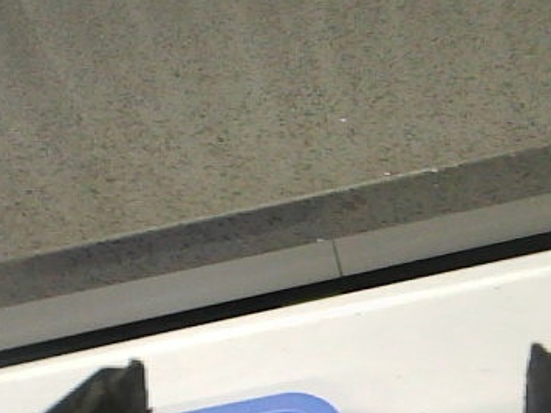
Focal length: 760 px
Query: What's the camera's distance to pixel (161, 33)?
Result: Roughly 747 mm
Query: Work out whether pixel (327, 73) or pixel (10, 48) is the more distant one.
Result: Pixel (10, 48)
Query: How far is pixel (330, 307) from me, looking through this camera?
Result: Roughly 539 mm
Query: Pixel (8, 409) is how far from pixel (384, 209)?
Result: Roughly 296 mm
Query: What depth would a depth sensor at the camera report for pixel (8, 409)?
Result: Roughly 542 mm
